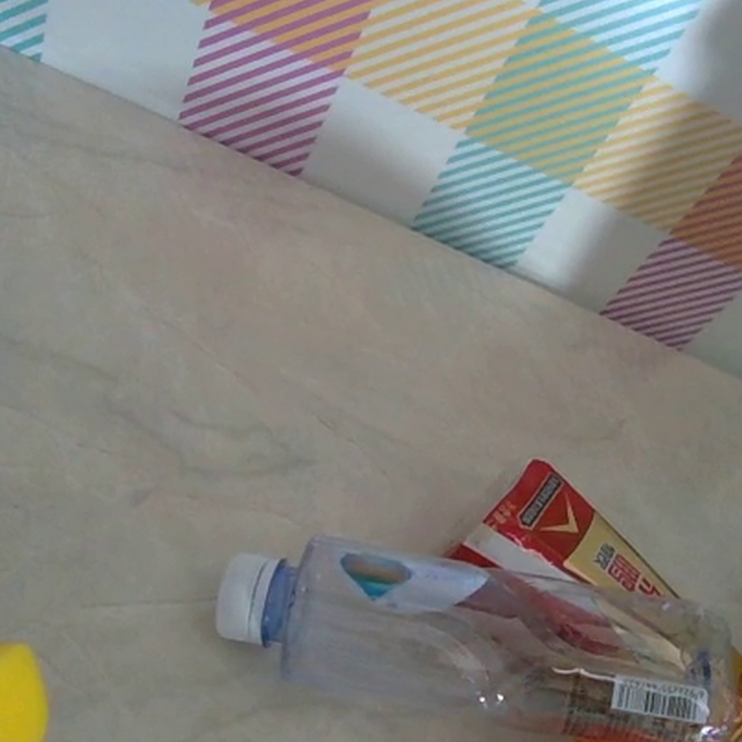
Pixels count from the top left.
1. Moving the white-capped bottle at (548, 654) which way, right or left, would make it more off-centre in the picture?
right
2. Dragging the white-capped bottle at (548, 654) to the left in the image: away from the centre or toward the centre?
toward the centre
